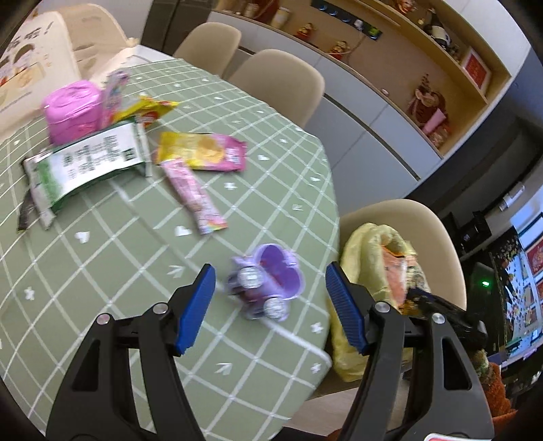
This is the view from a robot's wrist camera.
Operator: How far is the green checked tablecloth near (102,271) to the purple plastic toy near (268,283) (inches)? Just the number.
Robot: 6.5
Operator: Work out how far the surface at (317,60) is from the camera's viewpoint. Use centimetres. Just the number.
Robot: 84.3
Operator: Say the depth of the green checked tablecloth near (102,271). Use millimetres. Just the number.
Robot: 150
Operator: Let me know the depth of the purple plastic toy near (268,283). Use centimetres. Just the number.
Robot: 17.8
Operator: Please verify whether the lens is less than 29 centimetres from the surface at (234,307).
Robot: yes
